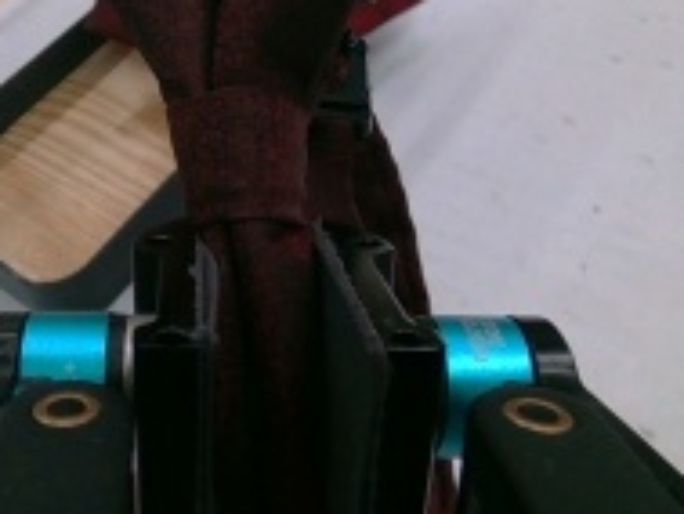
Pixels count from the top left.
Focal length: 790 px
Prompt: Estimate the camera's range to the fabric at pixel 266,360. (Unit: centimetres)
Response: I'd estimate 8.5 centimetres.

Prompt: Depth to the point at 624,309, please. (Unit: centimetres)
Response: Approximately 28.8 centimetres.

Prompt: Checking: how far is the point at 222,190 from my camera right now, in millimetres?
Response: Roughly 83 millimetres from the viewpoint.

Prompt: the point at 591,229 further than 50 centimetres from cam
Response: no

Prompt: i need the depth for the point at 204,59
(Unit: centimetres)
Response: That's 8.4 centimetres.

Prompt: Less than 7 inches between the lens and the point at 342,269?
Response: yes

